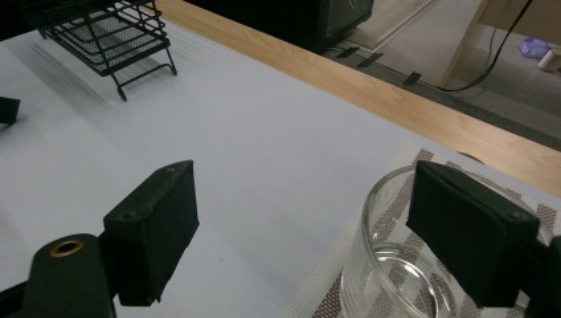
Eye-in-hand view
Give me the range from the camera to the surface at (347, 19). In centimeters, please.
156.9 centimeters
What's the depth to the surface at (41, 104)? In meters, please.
0.290 meters
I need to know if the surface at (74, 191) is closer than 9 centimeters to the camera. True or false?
false
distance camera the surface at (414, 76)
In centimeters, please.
144.8 centimeters
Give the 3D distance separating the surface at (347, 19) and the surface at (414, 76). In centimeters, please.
48.3 centimeters
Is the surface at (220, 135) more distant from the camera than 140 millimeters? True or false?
true
